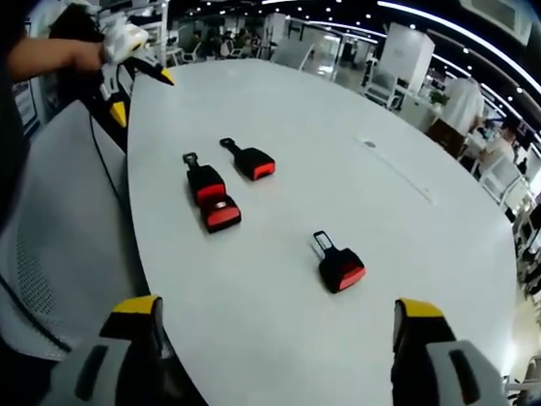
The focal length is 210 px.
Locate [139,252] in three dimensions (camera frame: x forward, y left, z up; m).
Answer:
(0.236, 0.182, -0.067)

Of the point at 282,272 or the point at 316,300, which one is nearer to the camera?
the point at 316,300

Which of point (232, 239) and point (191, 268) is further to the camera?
point (232, 239)

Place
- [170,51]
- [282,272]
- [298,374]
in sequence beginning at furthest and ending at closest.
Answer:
[170,51]
[282,272]
[298,374]

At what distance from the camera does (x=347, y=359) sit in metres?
0.174

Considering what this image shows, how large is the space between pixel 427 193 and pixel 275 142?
0.420 meters

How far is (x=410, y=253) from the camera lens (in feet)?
0.944

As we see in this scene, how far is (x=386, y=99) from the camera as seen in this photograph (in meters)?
2.301

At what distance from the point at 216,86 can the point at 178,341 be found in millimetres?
920

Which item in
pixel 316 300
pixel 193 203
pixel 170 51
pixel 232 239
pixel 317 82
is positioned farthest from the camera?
pixel 170 51

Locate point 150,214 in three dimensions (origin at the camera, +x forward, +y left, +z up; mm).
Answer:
(283, 190, -16)

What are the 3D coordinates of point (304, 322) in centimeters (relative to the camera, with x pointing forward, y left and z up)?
(20.5, -4.0, -13.8)

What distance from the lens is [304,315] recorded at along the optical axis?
211mm

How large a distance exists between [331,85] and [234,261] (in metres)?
1.229

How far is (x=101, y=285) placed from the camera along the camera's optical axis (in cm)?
19.1

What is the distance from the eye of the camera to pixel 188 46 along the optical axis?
3692 millimetres

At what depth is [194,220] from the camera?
0.938ft

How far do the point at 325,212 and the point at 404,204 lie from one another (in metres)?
0.205

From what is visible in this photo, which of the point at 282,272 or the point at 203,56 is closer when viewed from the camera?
the point at 282,272

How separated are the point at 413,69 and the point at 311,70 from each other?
98.78 inches

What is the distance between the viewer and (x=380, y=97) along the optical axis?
7.767 feet

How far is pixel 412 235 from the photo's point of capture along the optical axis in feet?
1.041

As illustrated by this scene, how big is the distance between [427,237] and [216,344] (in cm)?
41.0
